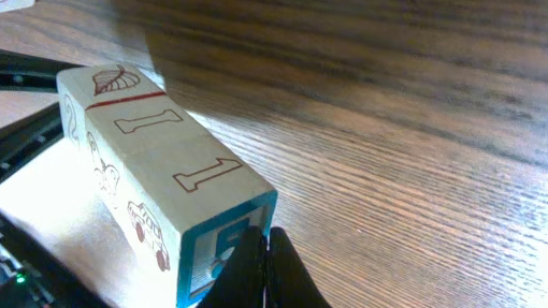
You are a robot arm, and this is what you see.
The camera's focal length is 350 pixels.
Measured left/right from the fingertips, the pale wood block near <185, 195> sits 18 mm to the left.
